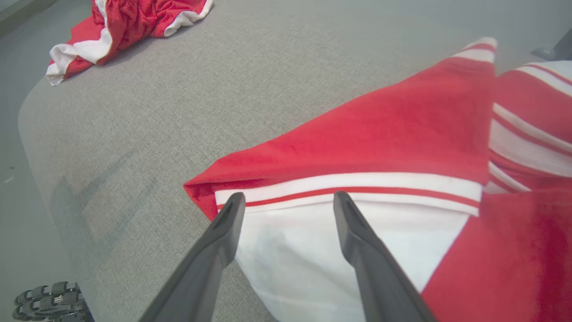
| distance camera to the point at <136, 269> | 171 mm |
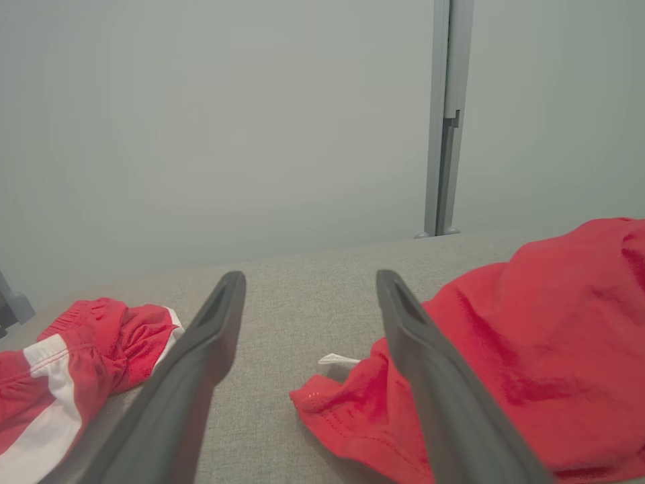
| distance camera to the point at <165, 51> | 569 mm |
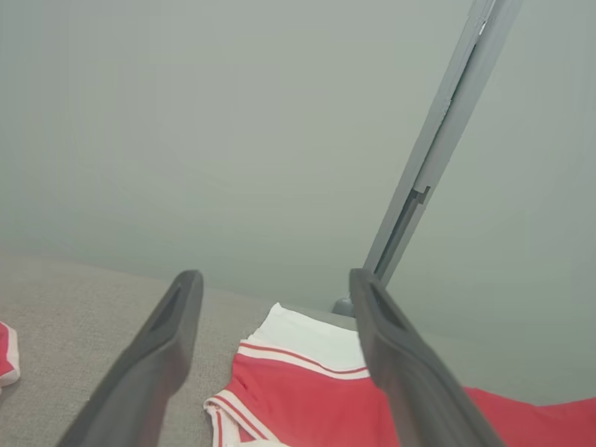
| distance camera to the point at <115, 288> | 360 mm |
